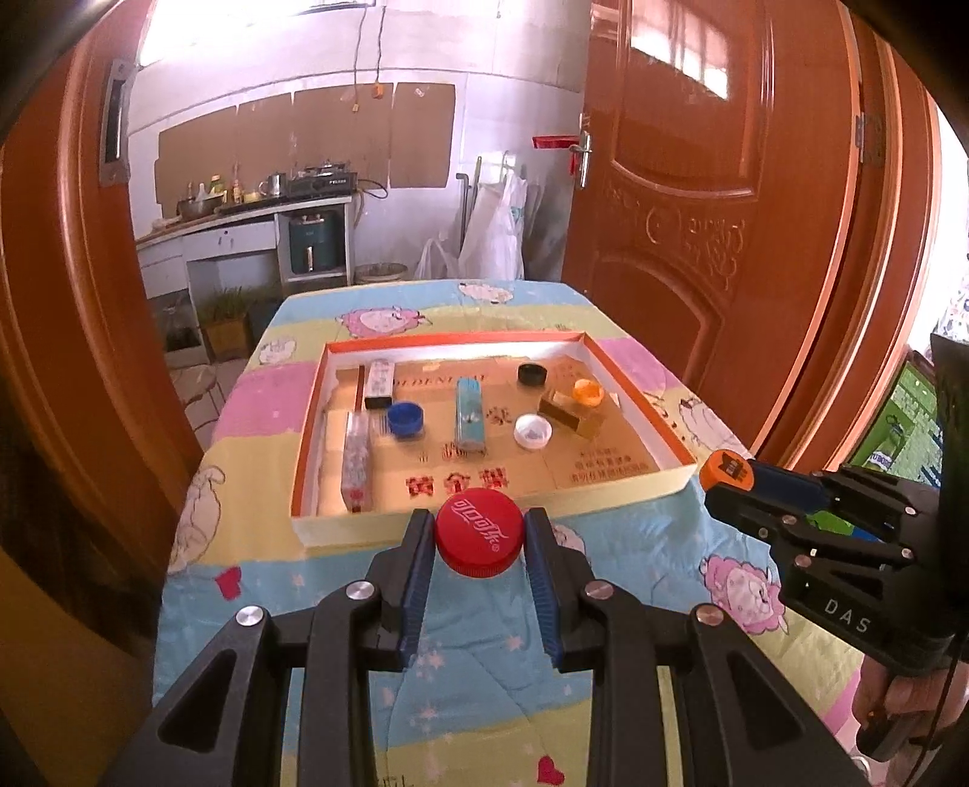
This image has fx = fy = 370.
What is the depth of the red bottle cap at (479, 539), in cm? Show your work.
Actual size: about 3.0 cm
Opposite edges: (479, 487), (479, 578)
Size in pixels = 578 - 487 = 91 px
Depth = focal length * actual size / size in pixels = 370 * 3.0 / 91 = 12.2 cm
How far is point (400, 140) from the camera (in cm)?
156.9
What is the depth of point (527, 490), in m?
0.273
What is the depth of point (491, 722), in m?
0.147
